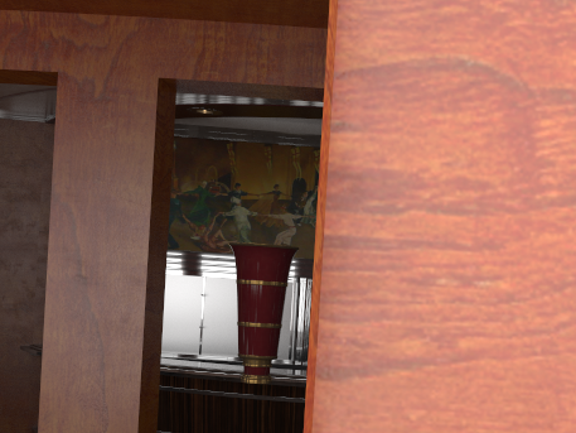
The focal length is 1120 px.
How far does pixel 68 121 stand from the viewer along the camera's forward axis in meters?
3.90

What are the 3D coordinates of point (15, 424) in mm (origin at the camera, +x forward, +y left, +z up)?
(12914, 3074, -2368)

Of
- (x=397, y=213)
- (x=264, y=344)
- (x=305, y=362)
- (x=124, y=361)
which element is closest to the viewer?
(x=397, y=213)

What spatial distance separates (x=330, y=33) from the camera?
1213 millimetres

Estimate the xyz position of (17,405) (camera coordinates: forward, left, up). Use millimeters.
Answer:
(12931, 3058, -2154)

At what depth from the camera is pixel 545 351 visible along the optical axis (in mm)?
1278

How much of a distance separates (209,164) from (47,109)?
6.40 ft

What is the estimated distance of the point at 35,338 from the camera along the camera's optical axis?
13.0m

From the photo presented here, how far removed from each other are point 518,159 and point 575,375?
0.26 m

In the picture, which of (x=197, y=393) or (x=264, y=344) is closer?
(x=264, y=344)

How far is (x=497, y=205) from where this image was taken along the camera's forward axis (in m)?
1.29

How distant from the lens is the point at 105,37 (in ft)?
12.8

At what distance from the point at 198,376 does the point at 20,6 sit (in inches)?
281

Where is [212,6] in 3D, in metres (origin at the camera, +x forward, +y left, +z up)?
(3.68, 0.23, 0.66)

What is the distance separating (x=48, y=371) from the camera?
12.6 feet

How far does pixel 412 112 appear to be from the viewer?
4.29 feet

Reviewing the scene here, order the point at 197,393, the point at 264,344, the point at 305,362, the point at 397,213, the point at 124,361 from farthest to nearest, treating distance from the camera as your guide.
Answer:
the point at 305,362 > the point at 197,393 > the point at 264,344 > the point at 124,361 > the point at 397,213

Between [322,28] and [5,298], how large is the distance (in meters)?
9.88

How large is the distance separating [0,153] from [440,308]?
12346mm

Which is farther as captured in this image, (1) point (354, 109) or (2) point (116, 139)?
(2) point (116, 139)

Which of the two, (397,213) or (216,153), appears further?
(216,153)

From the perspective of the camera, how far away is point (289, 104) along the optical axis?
1073cm

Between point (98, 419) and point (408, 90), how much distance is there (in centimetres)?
274
